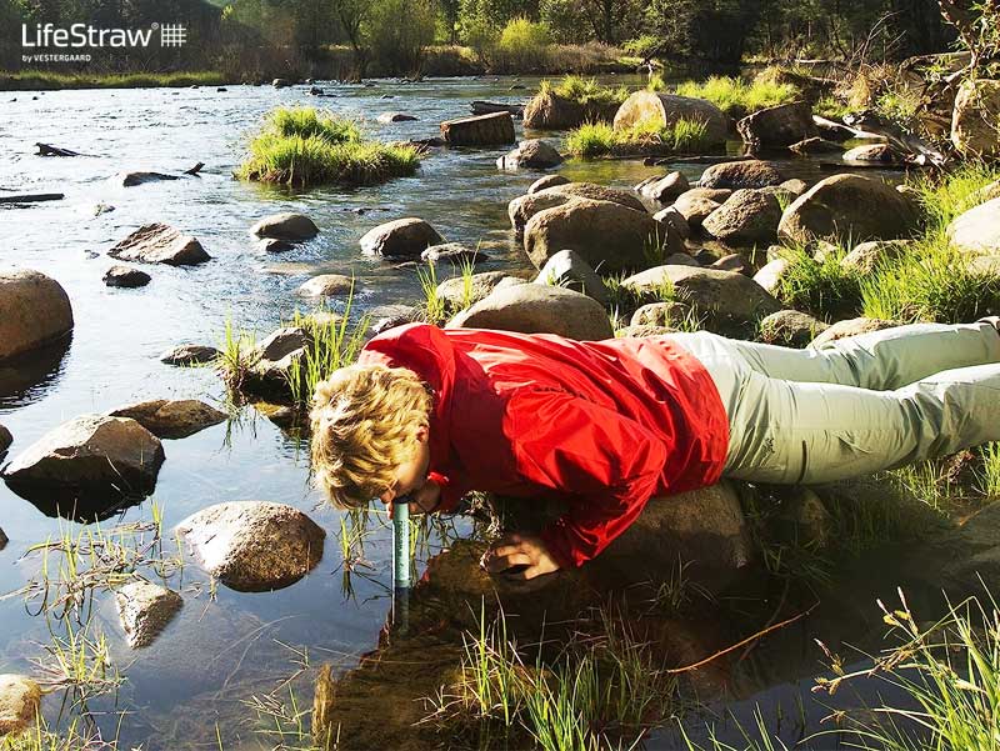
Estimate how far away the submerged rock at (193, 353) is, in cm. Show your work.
Edges: (161, 356), (218, 356)
Physical size ≈ 34.2 cm
Apparent size = 218 - 161 = 57 px
Focal length ≈ 1030 px
Distance = focal length * physical size / apparent size = 1030 * 34.2 / 57 = 618.0 cm
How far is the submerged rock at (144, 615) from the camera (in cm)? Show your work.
Edges: (115, 605), (183, 605)
Physical size ≈ 22.7 cm
Apparent size = 183 - 115 = 68 px
Distance = focal length * physical size / apparent size = 1030 * 22.7 / 68 = 343.8 cm
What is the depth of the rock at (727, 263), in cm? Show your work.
Edges: (709, 265), (749, 272)
Physical size ≈ 31.6 cm
Apparent size = sqrt((749 - 709)^2 + (272 - 265)^2) = 41 px
Distance = focal length * physical size / apparent size = 1030 * 31.6 / 41 = 793.9 cm
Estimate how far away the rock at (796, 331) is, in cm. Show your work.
Edges: (759, 322), (821, 333)
Physical size ≈ 34.9 cm
Apparent size = sqrt((821 - 759)^2 + (333 - 322)^2) = 63 px
Distance = focal length * physical size / apparent size = 1030 * 34.9 / 63 = 570.6 cm
